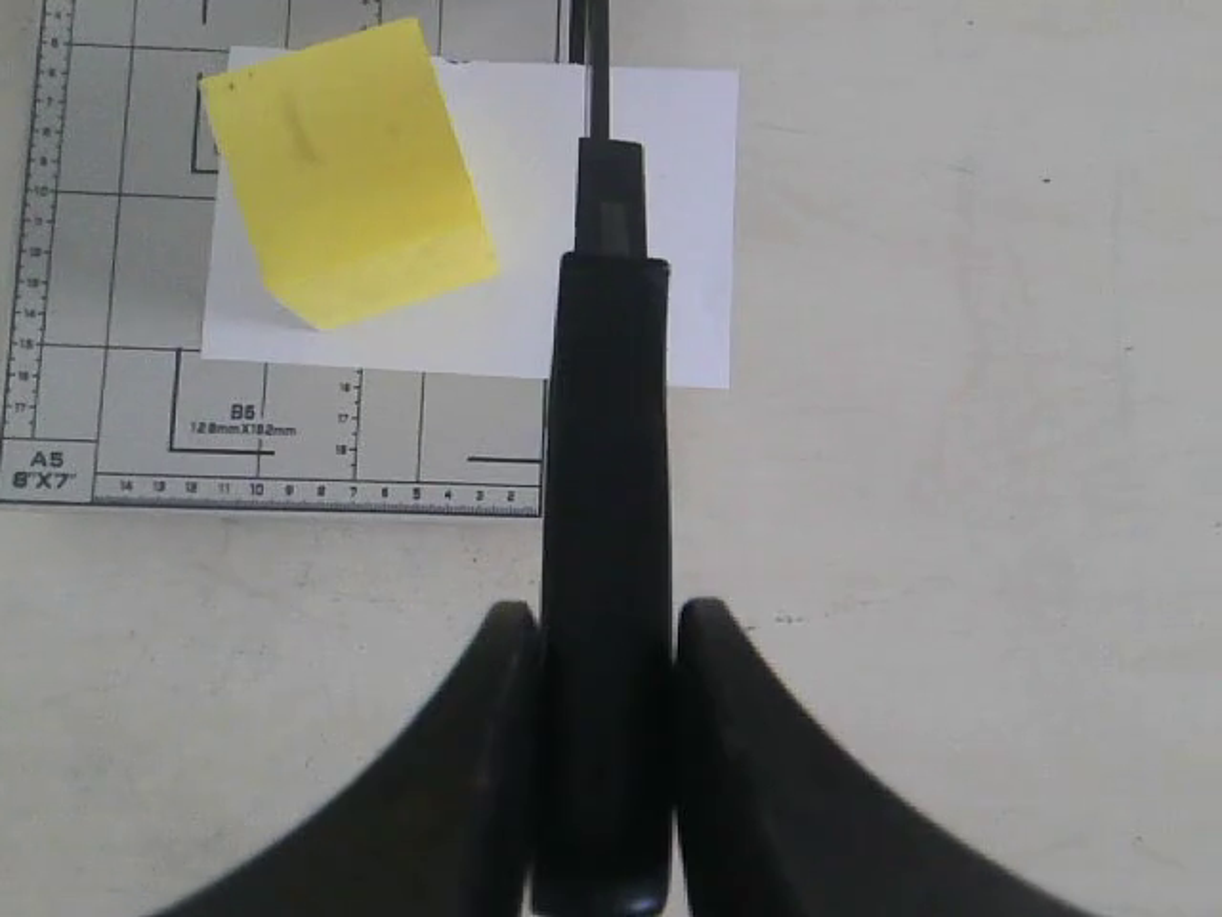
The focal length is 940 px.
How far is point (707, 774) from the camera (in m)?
0.078
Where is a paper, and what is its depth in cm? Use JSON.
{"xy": [333, 132], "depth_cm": 24.5}
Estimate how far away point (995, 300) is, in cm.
34.1
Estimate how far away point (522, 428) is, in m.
0.299
